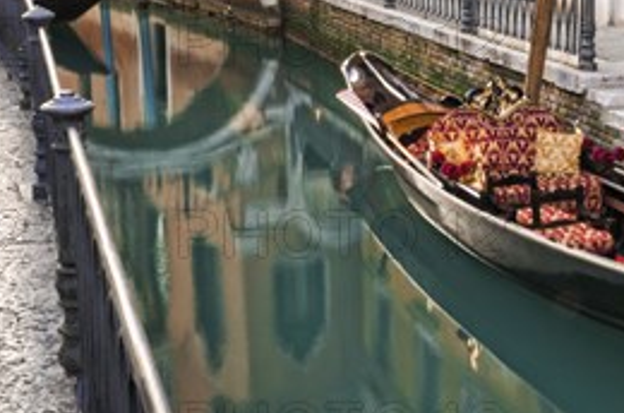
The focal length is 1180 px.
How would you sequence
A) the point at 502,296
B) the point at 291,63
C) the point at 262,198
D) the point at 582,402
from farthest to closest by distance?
the point at 291,63 → the point at 262,198 → the point at 502,296 → the point at 582,402

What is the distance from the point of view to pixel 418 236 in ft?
30.4

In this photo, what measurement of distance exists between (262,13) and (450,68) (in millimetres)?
6768

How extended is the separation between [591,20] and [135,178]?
477cm

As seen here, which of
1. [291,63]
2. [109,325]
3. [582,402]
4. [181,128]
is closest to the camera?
[109,325]

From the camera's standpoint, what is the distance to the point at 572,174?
7.10 metres

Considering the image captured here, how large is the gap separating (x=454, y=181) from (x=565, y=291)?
116 centimetres

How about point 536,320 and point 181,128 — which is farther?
point 181,128

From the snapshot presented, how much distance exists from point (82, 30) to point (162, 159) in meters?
8.90

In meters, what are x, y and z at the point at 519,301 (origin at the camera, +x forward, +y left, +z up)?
(7.68, -1.36, -0.62)

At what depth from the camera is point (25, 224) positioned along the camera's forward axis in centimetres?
540

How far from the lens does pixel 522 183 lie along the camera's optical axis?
7.20 m

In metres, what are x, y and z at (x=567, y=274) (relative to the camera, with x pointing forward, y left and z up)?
(6.61, -1.44, -0.39)

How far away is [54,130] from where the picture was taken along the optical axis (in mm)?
4170

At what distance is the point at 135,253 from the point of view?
30.1 feet

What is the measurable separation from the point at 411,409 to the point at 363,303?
65.8 inches

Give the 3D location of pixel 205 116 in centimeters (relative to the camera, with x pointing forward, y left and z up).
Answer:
(1431, 128, 109)

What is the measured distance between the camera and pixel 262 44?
60.3 feet

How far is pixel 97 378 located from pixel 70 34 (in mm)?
17482

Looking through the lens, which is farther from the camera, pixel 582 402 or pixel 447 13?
pixel 447 13

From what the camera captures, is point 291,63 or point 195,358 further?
point 291,63

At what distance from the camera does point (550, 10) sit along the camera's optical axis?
9049 mm

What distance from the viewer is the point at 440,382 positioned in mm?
6803
